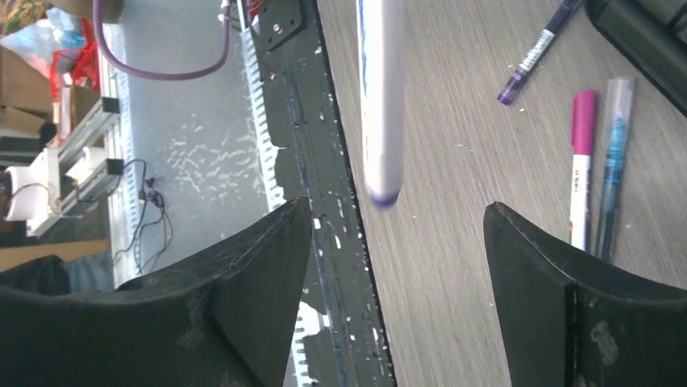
How much does the wrist need to advance for the fingertips to be even with the magenta pen cap? Use a full sentence.
Answer:
Ignoring sideways offset, the magenta pen cap is ahead of the fingertips along the tool axis by 115 mm.
how far left or right do the fingers have to go to be in line with the white pen at column 385, row 184
Use a full sentence.
Answer:
The left/right gap between the gripper fingers and the white pen at column 385, row 184 measures 3 mm left.
If I wanted my jaws lined up with the magenta pen cap, how far would I slide sideways? Use a full sentence.
Answer:
Lining my fingers up with the magenta pen cap takes a sideways move of 119 mm right.
